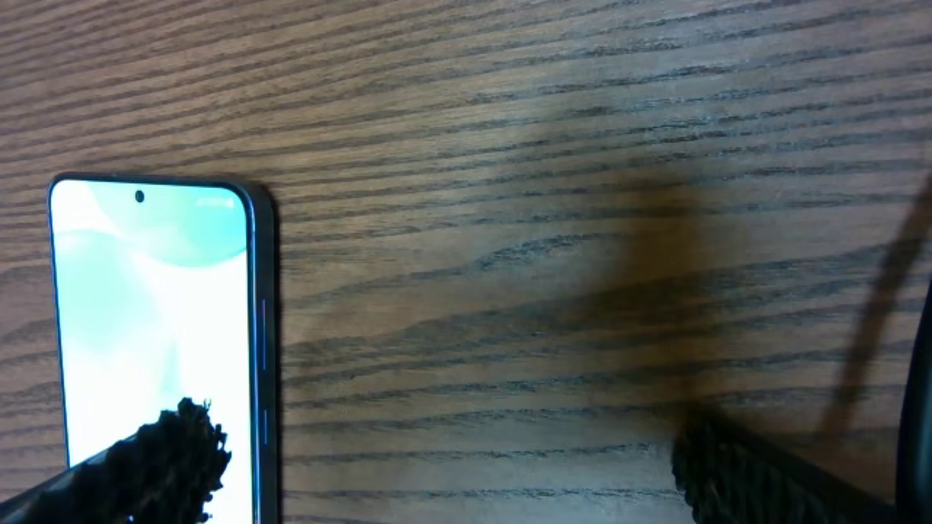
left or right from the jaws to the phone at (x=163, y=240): left
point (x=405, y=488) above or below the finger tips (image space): below
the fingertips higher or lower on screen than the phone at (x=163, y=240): lower
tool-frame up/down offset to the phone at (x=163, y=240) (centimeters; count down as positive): -2.4
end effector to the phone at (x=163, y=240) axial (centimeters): 4.3
